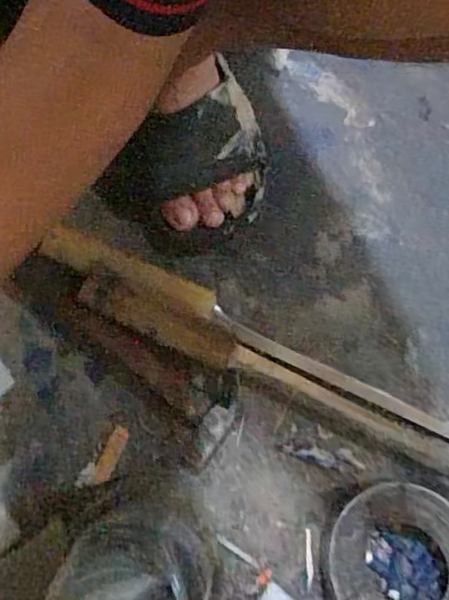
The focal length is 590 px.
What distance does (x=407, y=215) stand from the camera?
1.883ft

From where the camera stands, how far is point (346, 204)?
57.1 centimetres

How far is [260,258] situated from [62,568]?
29.7 cm

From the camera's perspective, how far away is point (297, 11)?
285 mm

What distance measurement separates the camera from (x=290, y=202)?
56.8 cm

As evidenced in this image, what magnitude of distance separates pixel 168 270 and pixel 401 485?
9.58 inches

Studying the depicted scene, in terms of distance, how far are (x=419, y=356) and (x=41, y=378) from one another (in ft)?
1.06

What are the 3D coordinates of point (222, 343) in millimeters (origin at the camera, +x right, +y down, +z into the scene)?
(-4, 33, 515)

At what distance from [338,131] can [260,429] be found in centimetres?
29.3

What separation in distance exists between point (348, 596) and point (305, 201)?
0.32 metres

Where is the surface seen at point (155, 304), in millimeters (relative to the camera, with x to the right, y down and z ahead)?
(-60, 1, 508)

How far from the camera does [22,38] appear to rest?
26.6cm

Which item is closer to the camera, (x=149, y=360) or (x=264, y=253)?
(x=149, y=360)

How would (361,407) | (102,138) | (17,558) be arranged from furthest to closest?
(361,407) → (17,558) → (102,138)

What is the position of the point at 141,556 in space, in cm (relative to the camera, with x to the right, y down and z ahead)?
(-6.7, 19.0, 49.0)

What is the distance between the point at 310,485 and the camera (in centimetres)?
51.5

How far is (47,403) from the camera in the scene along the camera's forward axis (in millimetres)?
504

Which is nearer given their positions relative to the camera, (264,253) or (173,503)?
(173,503)

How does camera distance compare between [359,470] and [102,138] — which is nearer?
[102,138]

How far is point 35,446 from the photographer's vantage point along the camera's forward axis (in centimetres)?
49.8

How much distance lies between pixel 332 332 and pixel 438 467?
12.9 centimetres

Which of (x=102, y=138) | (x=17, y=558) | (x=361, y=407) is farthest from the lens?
(x=361, y=407)

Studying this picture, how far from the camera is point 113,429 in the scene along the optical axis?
0.50 m
